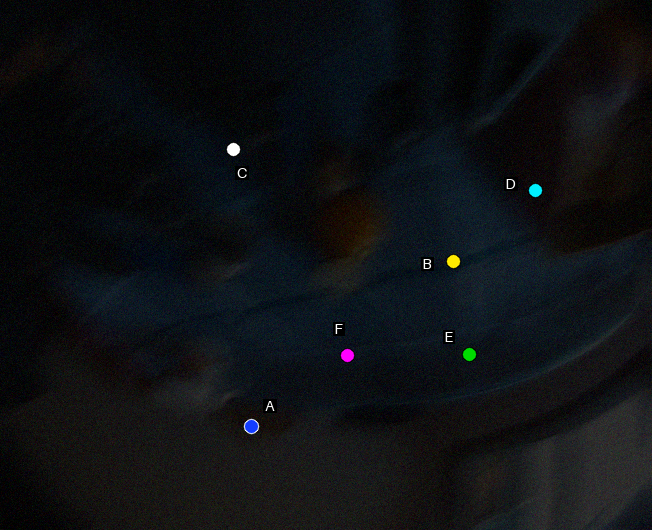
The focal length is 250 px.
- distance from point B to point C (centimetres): 16.3
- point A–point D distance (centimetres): 144.3
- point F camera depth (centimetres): 27.3
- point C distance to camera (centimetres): 12.8
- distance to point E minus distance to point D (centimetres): 13.5
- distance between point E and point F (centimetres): 14.1
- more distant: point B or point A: point A
